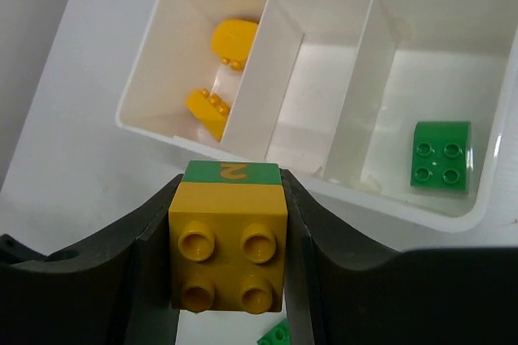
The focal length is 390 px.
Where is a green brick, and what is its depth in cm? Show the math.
Position in the image: (440, 155)
Edge pixels: (438, 190), (442, 121)
Size in pixels = sqrt((442 - 438)**2 + (190 - 121)**2) = 69 px
Actual size ~ 4.5 cm
Depth = focal length * actual size / size in pixels = 390 * 4.5 / 69 = 25.4 cm
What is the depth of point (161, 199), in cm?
11.2
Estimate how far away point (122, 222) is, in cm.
9.6
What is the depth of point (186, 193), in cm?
10.8
